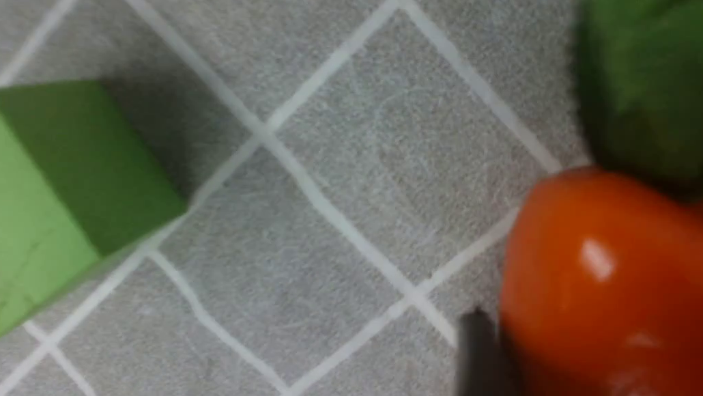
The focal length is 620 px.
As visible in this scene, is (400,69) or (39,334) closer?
(400,69)

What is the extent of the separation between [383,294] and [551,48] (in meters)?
0.063

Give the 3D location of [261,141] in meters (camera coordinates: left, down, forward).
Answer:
(0.020, -0.012, 0.137)

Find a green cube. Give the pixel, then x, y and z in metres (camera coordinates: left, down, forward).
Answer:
(27, 206), at (0.055, 0.001, 0.106)

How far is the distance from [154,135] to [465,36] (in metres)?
0.070

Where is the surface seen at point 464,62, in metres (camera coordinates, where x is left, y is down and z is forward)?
(-0.023, -0.028, 0.127)

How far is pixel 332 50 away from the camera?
0.429 feet

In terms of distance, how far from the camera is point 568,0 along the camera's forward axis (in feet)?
0.392

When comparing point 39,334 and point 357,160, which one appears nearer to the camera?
point 357,160

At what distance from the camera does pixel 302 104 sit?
0.134 meters

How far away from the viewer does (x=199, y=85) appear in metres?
0.136

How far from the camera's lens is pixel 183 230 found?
14.3 cm

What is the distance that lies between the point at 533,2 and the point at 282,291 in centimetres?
8.2

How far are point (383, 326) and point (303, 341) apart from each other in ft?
0.065

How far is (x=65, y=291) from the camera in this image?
124 millimetres

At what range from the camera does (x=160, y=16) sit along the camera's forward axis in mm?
135

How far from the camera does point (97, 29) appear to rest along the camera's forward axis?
13.6 cm
